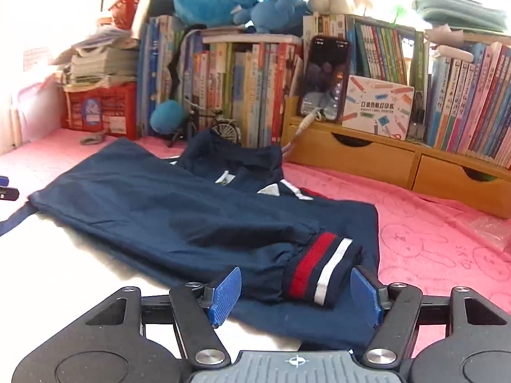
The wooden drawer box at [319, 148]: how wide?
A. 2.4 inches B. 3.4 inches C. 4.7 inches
A
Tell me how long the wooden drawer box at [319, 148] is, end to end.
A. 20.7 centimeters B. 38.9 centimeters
A
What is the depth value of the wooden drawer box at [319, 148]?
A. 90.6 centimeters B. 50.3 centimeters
B
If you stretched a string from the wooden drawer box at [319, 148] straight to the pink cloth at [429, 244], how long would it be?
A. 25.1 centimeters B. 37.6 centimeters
A
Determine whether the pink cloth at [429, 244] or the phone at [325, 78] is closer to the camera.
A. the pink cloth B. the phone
A
